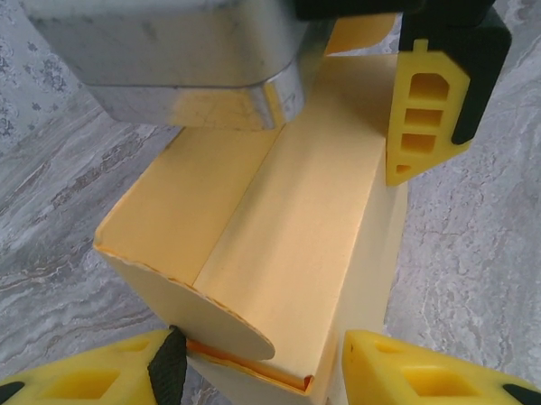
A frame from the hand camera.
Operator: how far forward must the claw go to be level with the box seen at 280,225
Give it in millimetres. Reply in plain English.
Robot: Estimated 25 millimetres.
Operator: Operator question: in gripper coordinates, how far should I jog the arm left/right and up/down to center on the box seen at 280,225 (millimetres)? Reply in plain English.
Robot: It's 5 millimetres to the right and 24 millimetres up.
